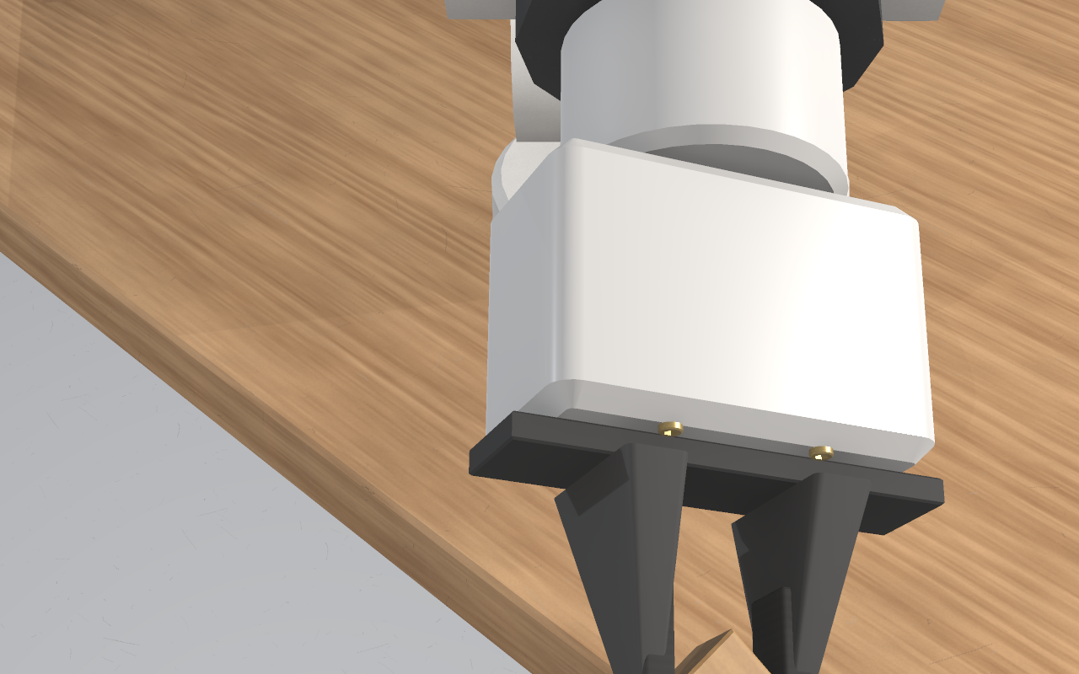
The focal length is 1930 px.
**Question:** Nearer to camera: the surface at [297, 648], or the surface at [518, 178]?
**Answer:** surface at [518, 178]

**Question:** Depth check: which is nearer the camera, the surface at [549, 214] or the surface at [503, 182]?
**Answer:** surface at [549, 214]

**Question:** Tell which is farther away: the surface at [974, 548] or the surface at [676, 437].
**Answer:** surface at [974, 548]

